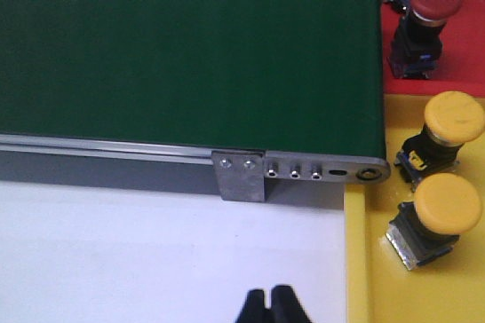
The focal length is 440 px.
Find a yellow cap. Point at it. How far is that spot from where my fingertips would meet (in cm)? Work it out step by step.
Where the fingertips would meet: at (277, 322), depth ≈ 11.7 cm
Yellow cap: at (448, 200), depth ≈ 25.0 cm
Forward = object depth − fingertip depth = 25.0 − 11.7 = 13.3 cm
Right of the fingertips ≈ 10.0 cm
Down from the fingertips ≈ -3.3 cm
Distance = √(forward² + right² + down²) = √(13.3² + 10.0² + (-3.3)²) = 17.0 cm
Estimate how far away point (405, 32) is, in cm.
34.6
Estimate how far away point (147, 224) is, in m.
0.330
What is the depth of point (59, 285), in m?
0.311
